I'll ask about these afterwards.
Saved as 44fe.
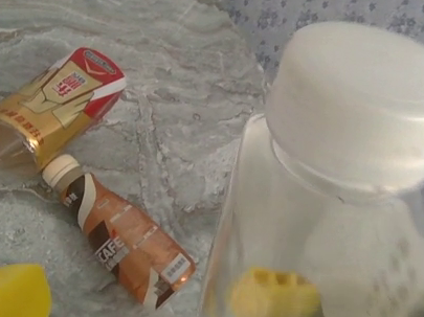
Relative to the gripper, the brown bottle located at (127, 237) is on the left.
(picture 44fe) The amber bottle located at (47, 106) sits 32.0 centimeters from the gripper's fingertips.
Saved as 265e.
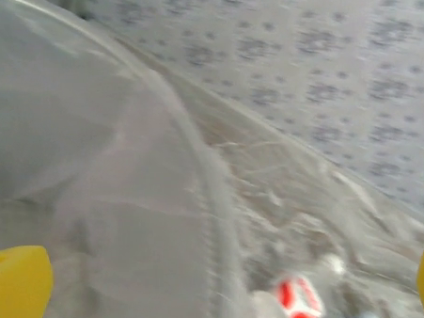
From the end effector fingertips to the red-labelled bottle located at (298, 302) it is 35.4 centimeters.
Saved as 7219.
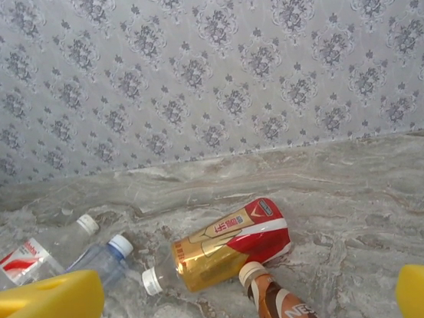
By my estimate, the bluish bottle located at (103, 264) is 39.0 centimeters from the camera.
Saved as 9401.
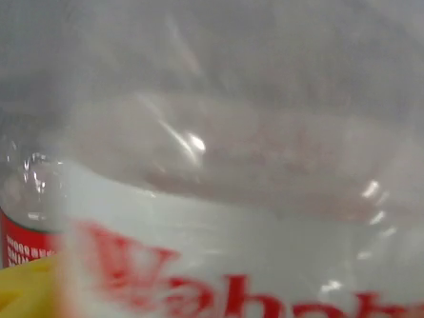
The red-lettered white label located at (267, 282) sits 5.0 centimeters from the gripper's fingertips.
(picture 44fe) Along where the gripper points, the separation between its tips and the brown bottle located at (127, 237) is 21.9 centimeters.
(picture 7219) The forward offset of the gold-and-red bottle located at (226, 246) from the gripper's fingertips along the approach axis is 20.5 centimeters.
